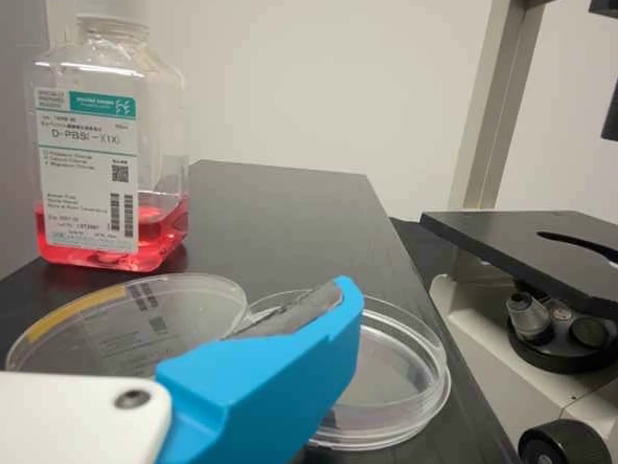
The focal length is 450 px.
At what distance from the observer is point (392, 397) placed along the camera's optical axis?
0.184m

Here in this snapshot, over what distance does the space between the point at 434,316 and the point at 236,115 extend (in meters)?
0.915

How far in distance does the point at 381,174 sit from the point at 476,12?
39.8 centimetres

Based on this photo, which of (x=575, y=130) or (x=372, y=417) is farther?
(x=575, y=130)

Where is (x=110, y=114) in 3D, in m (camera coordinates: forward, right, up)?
(0.249, -0.109, 0.064)

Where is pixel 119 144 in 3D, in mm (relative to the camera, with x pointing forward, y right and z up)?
(254, -106, 49)

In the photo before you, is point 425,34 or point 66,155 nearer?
point 66,155

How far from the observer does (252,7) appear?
1.009 meters

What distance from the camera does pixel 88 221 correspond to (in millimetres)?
269

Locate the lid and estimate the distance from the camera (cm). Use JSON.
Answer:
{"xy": [134, 322], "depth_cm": 21.0}

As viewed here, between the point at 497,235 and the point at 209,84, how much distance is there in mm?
878

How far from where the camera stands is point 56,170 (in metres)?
0.259

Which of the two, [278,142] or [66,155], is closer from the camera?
[66,155]

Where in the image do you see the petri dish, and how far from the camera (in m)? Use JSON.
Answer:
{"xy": [405, 368], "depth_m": 0.199}

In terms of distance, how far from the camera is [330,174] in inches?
25.81

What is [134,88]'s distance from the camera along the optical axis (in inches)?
9.77

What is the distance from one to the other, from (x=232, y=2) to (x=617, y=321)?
0.994 meters

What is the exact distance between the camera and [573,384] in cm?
32.1

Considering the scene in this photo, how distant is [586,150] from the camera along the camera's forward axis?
41.49 inches
